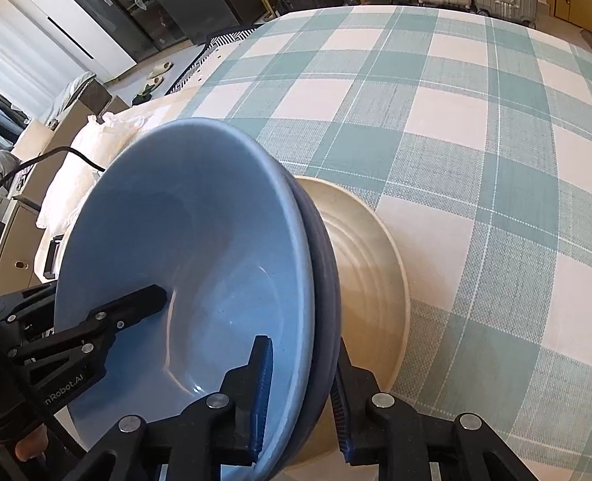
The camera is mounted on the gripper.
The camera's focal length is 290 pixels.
- For this image, determine the depth of the point at (105, 281).
- 16.4 centimetres
- Seen from the camera, which is farther off, the point at (320, 63) or the point at (179, 170)?
- The point at (320, 63)
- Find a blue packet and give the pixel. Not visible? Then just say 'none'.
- none
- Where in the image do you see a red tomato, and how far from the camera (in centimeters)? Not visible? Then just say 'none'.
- none
